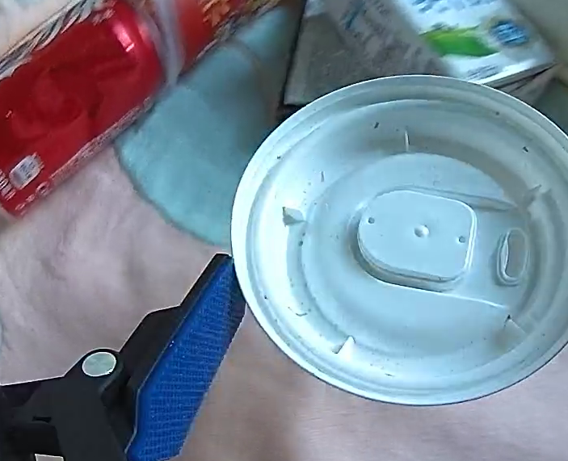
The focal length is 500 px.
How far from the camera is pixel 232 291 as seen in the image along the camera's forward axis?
0.389ft

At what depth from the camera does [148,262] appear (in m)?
0.206

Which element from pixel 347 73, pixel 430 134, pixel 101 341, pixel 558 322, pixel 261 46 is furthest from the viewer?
pixel 261 46

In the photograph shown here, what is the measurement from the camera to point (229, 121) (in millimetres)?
240

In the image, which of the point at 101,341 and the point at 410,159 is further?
the point at 101,341

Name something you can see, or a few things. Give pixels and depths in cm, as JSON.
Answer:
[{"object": "white lid", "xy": [417, 243], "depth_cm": 11.5}, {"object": "red can", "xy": [53, 106], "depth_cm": 19.6}]

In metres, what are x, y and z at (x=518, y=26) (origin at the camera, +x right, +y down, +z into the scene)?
(0.101, -0.089, 0.188)

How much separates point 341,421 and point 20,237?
16.8cm

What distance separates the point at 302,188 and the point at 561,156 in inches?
2.56

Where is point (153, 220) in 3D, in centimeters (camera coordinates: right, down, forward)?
(-5.8, -0.2, 21.7)

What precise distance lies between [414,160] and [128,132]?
0.169 meters

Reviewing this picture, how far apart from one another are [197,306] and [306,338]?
0.084 ft

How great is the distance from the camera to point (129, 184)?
0.229 meters

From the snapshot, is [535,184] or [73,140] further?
[73,140]

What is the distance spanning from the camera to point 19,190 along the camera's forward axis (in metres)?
0.201

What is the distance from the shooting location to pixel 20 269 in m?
0.213

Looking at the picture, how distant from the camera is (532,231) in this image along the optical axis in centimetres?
10.9

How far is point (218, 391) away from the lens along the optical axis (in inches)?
6.87
